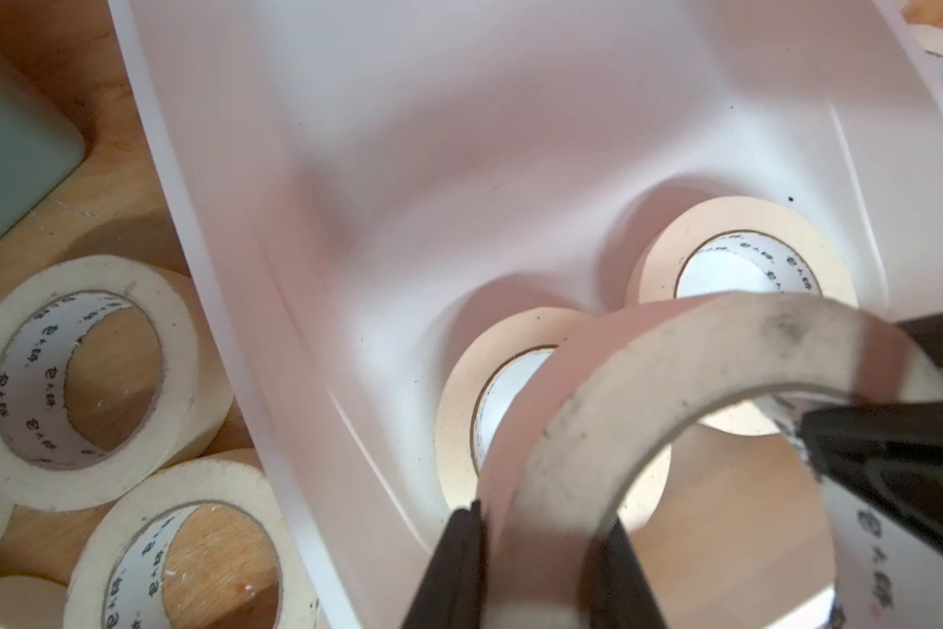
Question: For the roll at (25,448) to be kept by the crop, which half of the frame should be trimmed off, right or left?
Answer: right

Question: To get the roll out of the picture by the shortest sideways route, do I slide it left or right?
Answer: left

